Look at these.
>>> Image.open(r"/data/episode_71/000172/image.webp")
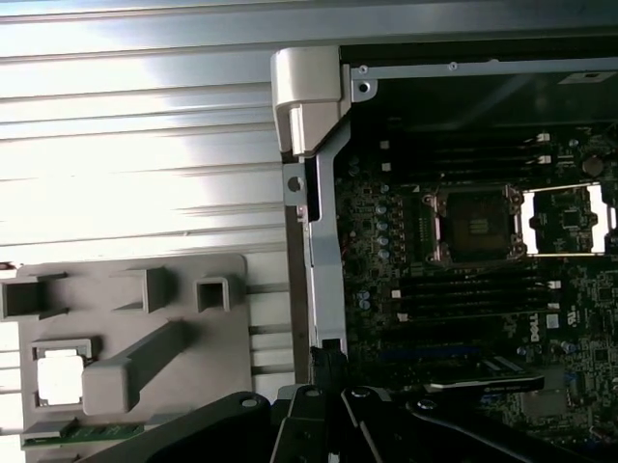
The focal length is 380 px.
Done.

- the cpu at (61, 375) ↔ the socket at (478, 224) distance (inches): 16
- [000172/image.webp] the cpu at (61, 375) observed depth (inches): 14
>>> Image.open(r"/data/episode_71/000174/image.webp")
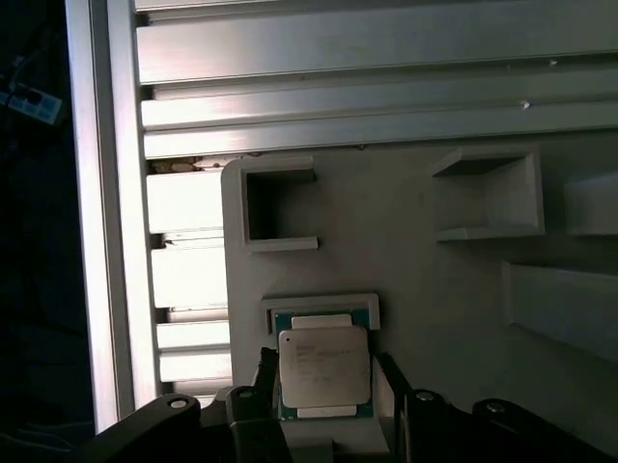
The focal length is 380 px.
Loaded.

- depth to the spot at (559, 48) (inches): 8
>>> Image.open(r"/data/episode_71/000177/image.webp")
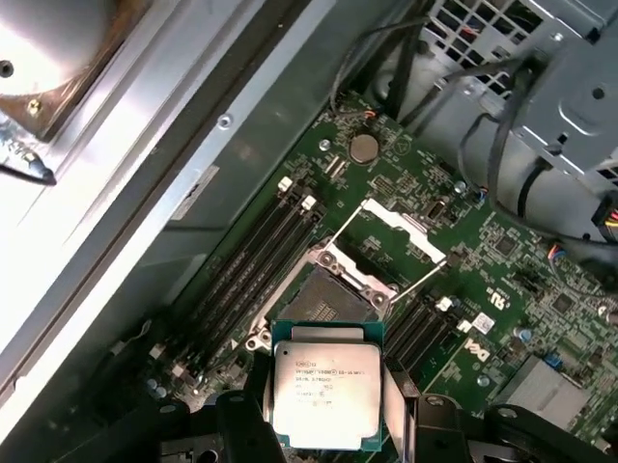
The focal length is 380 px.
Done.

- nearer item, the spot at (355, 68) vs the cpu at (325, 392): cpu at (325, 392)
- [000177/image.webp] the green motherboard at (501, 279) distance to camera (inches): 11
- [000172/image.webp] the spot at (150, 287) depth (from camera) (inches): 13
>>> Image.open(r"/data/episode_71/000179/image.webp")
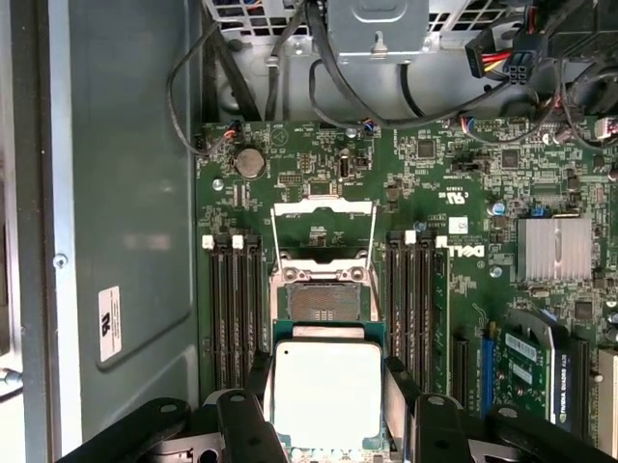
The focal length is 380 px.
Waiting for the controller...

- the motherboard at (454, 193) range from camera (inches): 11
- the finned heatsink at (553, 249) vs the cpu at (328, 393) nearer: cpu
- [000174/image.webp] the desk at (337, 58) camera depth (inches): 8
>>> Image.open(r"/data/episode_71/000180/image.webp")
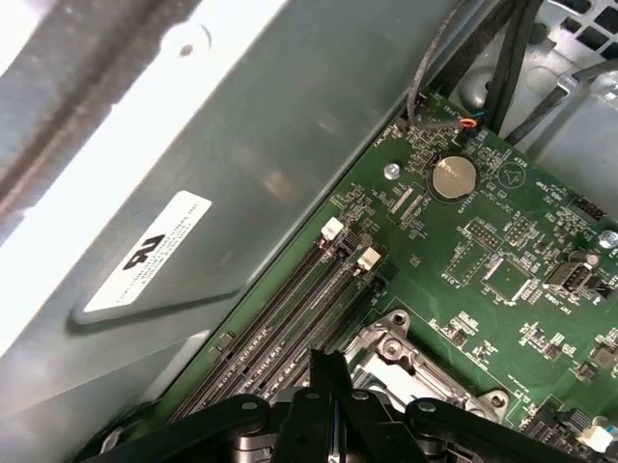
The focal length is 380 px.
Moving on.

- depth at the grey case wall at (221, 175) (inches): 3
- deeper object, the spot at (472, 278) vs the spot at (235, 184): spot at (472, 278)
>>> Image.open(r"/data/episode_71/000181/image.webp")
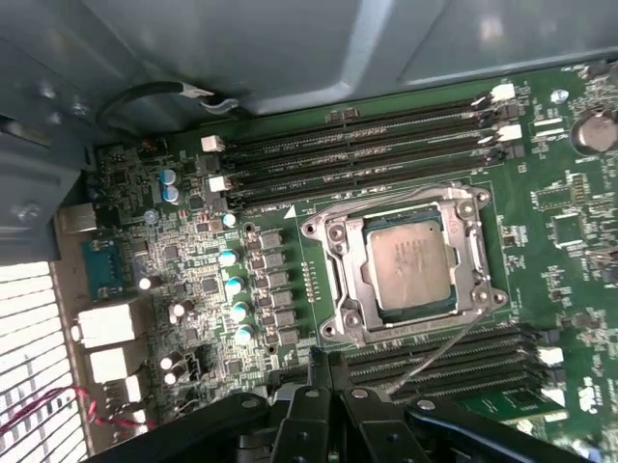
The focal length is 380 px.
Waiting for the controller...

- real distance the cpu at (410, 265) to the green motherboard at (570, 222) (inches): 4
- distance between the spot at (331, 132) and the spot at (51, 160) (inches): 5
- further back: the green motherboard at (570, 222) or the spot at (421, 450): green motherboard at (570, 222)
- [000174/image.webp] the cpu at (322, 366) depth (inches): 7
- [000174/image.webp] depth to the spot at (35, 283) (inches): 41
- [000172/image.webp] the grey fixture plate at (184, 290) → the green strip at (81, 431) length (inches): 6
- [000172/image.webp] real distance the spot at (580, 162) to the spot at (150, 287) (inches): 16
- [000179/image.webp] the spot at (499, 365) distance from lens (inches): 10
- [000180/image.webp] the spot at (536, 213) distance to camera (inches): 7
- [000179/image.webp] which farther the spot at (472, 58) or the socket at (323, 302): socket at (323, 302)
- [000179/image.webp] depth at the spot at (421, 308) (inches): 11
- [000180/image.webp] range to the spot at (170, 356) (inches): 7
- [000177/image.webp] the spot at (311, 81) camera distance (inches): 8
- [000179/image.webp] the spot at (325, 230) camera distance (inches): 11
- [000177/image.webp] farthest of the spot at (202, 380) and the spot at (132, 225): spot at (202, 380)
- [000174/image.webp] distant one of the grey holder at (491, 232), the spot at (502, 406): grey holder at (491, 232)
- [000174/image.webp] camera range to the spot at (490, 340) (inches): 8
